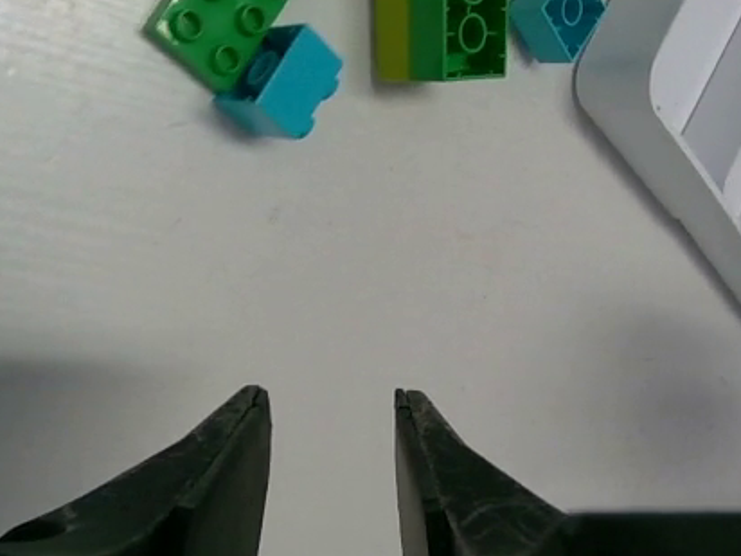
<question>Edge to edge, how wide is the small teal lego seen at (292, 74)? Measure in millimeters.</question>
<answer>approximately 39 mm</answer>
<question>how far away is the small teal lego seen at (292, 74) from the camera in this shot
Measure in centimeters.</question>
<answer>approximately 22.3 cm</answer>
